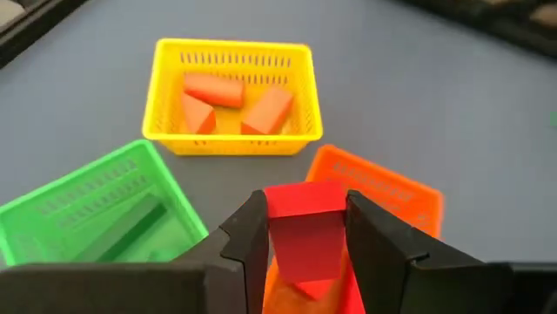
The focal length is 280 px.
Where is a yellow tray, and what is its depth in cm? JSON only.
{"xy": [231, 138], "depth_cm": 25.2}
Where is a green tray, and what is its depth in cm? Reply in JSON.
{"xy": [51, 217], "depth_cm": 21.5}
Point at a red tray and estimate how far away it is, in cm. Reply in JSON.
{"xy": [383, 194], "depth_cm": 26.5}
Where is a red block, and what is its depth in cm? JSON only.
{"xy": [303, 202], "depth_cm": 10.7}
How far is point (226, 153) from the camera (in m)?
0.290
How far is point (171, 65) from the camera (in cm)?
28.5
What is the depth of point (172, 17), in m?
0.378
